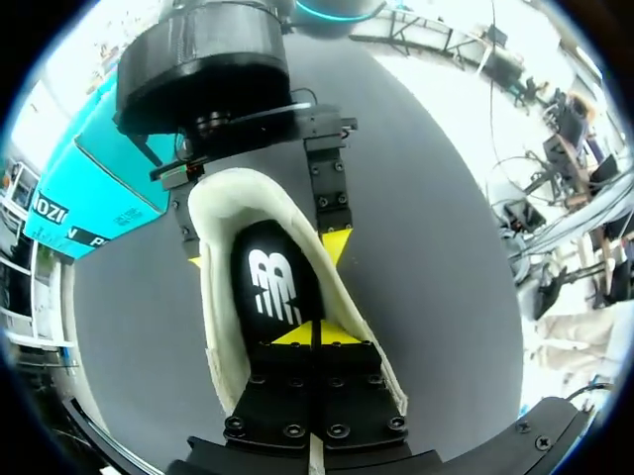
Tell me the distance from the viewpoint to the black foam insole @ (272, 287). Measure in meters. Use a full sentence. From the lens, the black foam insole @ (272, 287) is about 0.139 m away.
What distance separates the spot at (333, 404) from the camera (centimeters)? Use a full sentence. Along the camera's viewing axis, the spot at (333, 404) is 5.0 cm out.
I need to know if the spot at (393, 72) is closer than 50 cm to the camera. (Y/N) Y
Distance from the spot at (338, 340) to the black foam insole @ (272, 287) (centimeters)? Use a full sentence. The distance of the black foam insole @ (272, 287) from the spot at (338, 340) is about 6.7 cm.
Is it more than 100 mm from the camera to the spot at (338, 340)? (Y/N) N
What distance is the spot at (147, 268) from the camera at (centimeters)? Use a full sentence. The distance from the camera to the spot at (147, 268) is 18.5 cm.
